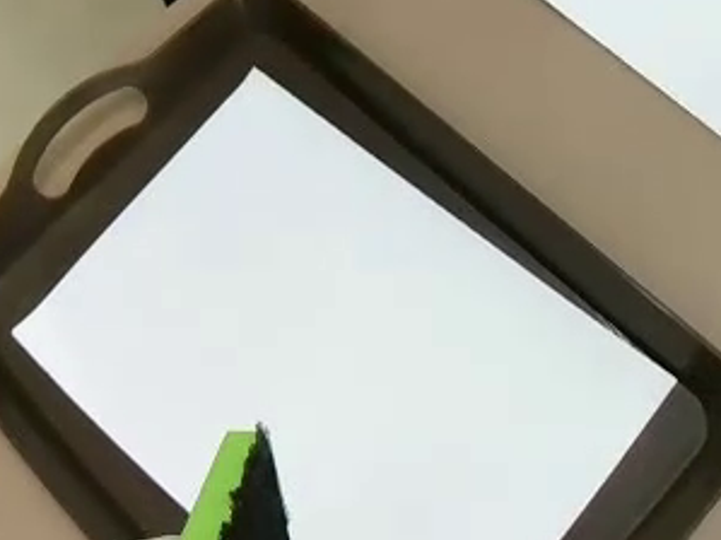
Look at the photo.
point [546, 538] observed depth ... 42.7 cm
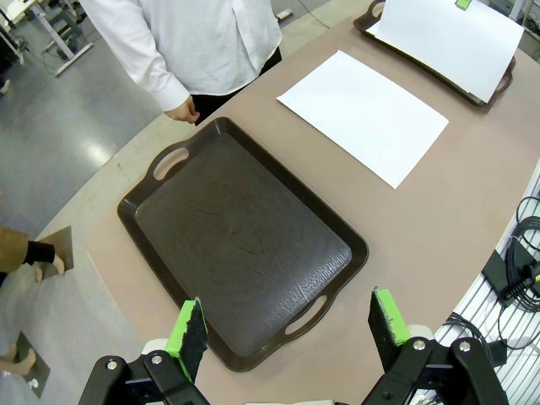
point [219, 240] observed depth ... 51.8 cm
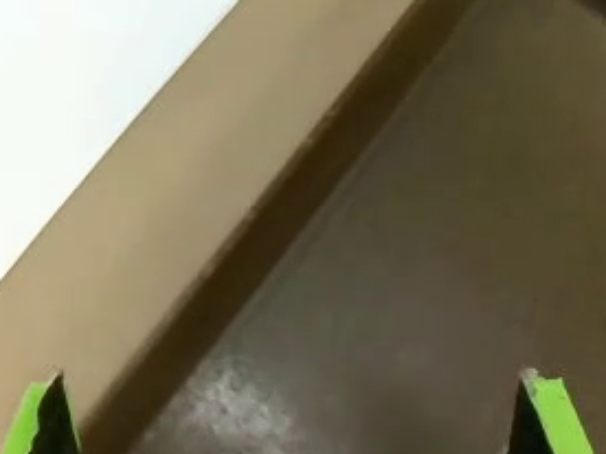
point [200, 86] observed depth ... 36.0 cm
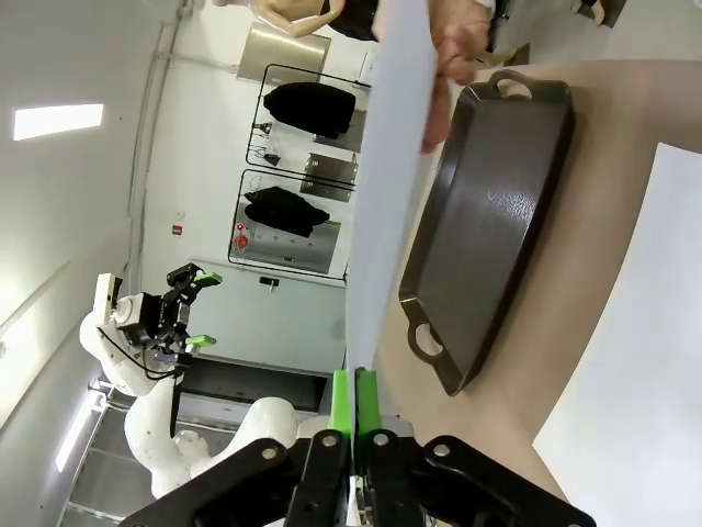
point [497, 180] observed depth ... 48.8 cm
